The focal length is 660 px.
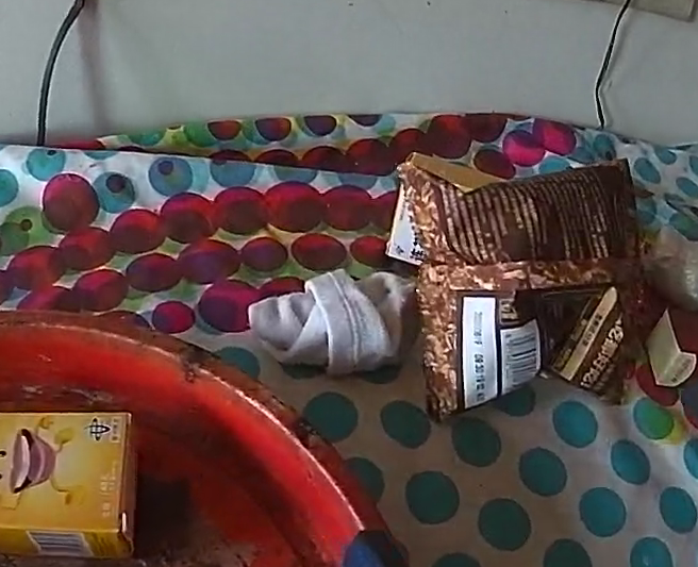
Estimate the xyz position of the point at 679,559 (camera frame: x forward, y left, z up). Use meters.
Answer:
(0.260, -0.164, -0.118)

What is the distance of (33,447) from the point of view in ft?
0.727

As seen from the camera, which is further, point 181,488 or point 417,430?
point 417,430

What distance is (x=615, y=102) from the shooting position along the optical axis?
46.5cm

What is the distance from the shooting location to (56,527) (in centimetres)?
20.2

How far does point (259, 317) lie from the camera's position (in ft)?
0.950

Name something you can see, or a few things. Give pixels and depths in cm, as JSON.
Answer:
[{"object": "round red tray", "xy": [256, 402], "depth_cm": 24.1}, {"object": "yellow box", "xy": [28, 487], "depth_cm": 21.0}, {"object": "white sock", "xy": [336, 322], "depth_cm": 27.9}]

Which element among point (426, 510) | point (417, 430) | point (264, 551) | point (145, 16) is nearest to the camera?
point (264, 551)

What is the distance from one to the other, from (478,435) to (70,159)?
266mm

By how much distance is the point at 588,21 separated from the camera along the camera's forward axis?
0.411 metres

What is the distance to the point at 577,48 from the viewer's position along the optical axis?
0.425m

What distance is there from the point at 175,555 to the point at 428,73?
13.03 inches

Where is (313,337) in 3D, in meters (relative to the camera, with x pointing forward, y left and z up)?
(0.283, 0.015, -0.023)

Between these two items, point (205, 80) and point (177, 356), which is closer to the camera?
point (177, 356)

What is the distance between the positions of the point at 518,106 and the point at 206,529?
0.357 meters

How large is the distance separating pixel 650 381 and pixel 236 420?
0.749ft

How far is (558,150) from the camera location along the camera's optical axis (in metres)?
0.448

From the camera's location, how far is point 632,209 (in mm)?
306
